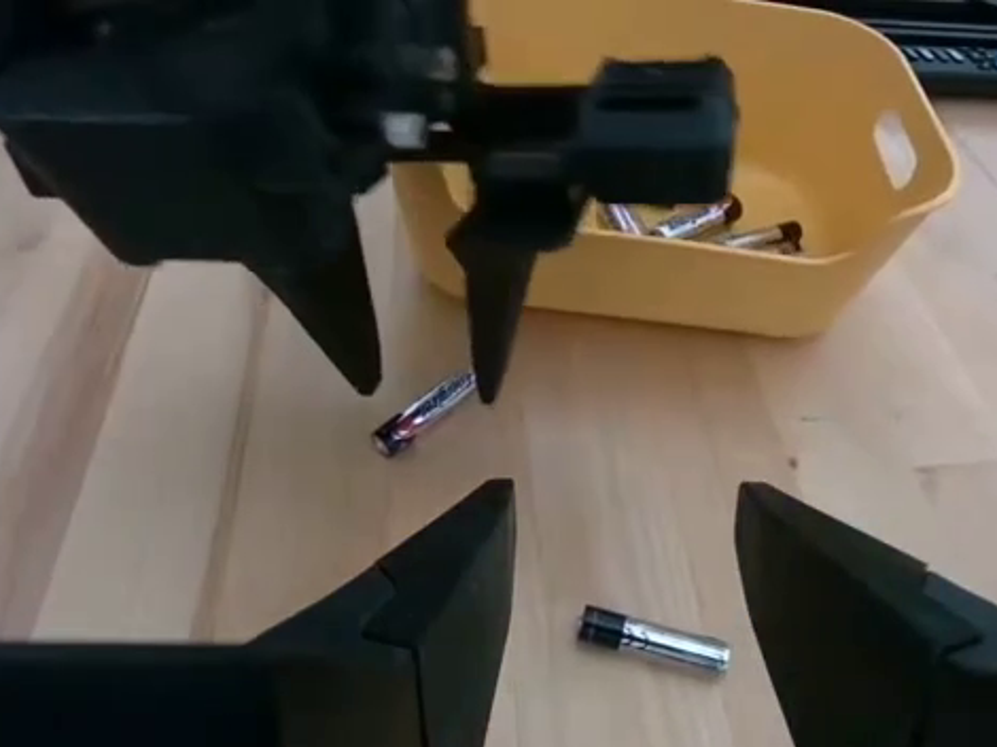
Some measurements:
> If I push the yellow tray @ (847, 168) from its right side, will it move toward the centre or away from the centre of the photo?
toward the centre
> Moving the yellow tray @ (847, 168) away from the photo's centre by pulling: which side is the puller on, right or left?
right
